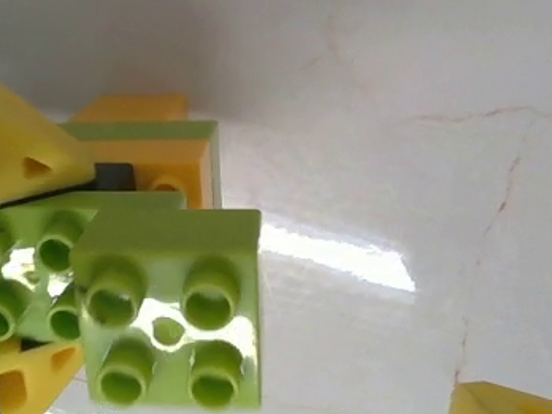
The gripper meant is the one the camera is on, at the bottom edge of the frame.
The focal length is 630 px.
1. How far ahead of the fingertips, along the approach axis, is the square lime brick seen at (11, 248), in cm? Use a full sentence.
The square lime brick seen at (11, 248) lies ahead of the gripper tips, along the gripper axis, by 3.8 centimeters.
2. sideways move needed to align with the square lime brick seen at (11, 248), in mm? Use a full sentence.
The side offset from the fingertips to the square lime brick seen at (11, 248) works out to 42 millimeters left.
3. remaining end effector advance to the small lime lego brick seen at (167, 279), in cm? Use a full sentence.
The along-axis distance from the fingertips to the small lime lego brick seen at (167, 279) works out to 1.4 centimeters.
